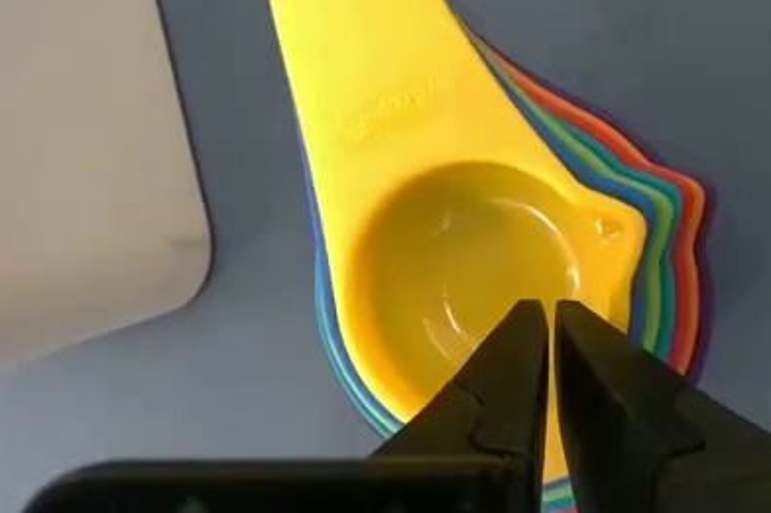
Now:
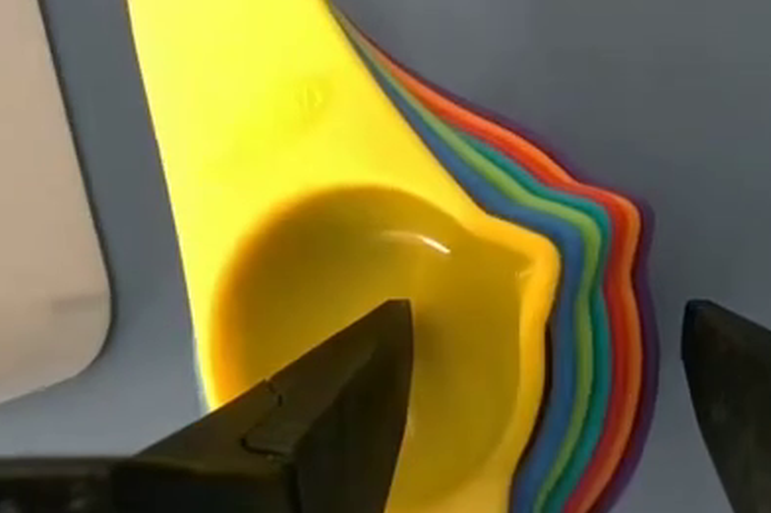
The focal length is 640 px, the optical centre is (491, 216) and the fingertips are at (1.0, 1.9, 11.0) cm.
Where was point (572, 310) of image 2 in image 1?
[645, 268]
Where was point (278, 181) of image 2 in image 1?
[407, 156]
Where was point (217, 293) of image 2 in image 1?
[352, 248]
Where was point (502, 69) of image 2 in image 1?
[577, 46]
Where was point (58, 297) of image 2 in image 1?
[172, 237]
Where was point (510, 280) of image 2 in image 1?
[601, 240]
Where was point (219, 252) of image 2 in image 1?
[355, 212]
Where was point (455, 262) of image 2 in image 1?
[551, 224]
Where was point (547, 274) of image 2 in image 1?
[634, 238]
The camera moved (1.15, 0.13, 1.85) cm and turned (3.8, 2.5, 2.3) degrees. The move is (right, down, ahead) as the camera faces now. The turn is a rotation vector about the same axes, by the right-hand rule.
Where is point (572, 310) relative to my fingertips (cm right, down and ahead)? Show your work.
Match in image 1: (645, 268)
Lens distortion: small
Corrected for the turn = (645, 268) rotated by (-3.8, -2.5, -2.3) degrees = (620, 305)
Disparity in x = 620 - 572 = 48 px
Pixels from centre = 620 - 491 = 129 px
Depth = (focal length * move right - pixels from centre * move ahead) / disparity = (640 * 1.15 - 129 * 1.85) / 48 = (736 - 238.65) / 48 = 497.35 / 48 = 10.4 cm
Right of the camera = (x - centre x) * depth / focal length = (572 - 491) * 10.4 / 640 = 1.3 cm
Down from the camera = (y - centre y) * depth / focal length = (310 - 216) * 10.4 / 640 = 1.5 cm
Offset = (right, down, depth) - fingertips = (1.3, 1.5, 10.4) - (1.0, 1.9, 11.0) = (0.3, -0.4, -0.6) cm
Is that point where the fingertips would close? yes
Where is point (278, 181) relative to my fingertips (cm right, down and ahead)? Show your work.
Match in image 1: (407, 156)
Lens distortion: small
Corrected for the turn = (407, 156) rotated by (-3.8, -2.5, -2.3) degrees = (377, 202)
Disparity in x = 377 - 278 = 99 px
Pixels from centre = 377 - 491 = -114 px
Depth = (focal length * move right - pixels from centre * move ahead) / disparity = (640 * 1.15 - (-114) * 1.85) / 99 = (736 - (-210.9)) / 99 = 946.9 / 99 = 9.6 cm
Right of the camera = (x - centre x) * depth / focal length = (278 - 491) * 9.6 / 640 = -3.2 cm
Down from the camera = (y - centre y) * depth / focal length = (181 - 216) * 9.6 / 640 = -0.5 cm
Offset = (right, down, depth) - fingertips = (-3.2, -0.5, 9.6) - (1.0, 1.9, 11.0) = (-4.2, -2.4, -1.4) cm
Is that point where the fingertips would close? no
